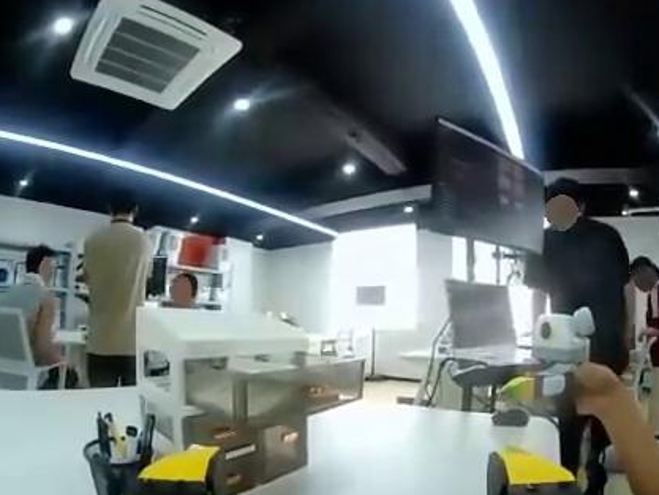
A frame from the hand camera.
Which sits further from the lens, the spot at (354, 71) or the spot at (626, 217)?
The spot at (626, 217) sits farther back.
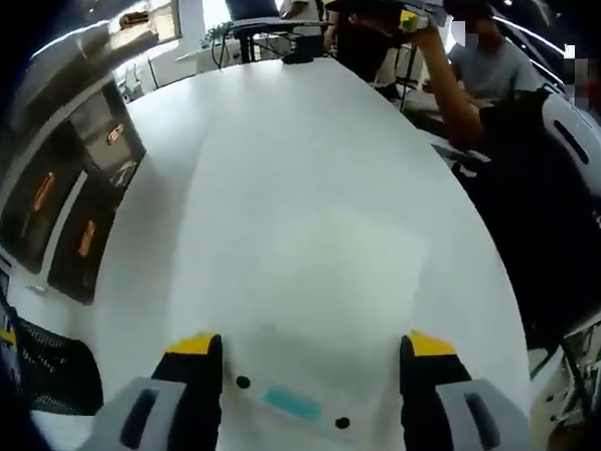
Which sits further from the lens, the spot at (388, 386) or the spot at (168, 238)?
The spot at (168, 238) sits farther back.
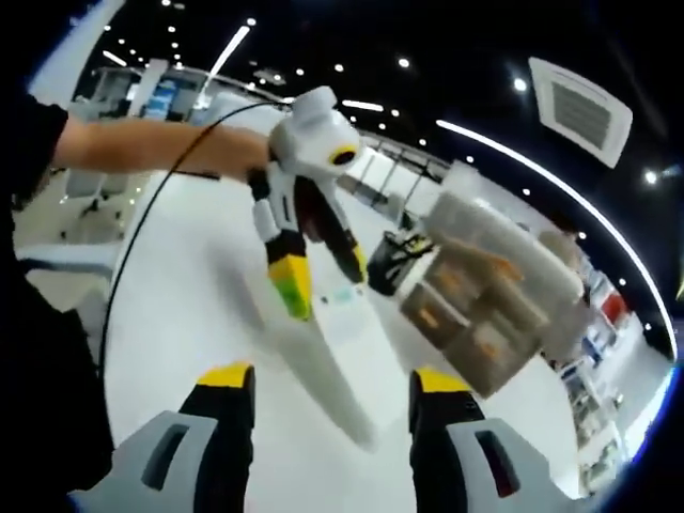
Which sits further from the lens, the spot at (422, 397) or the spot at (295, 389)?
The spot at (295, 389) sits farther back.
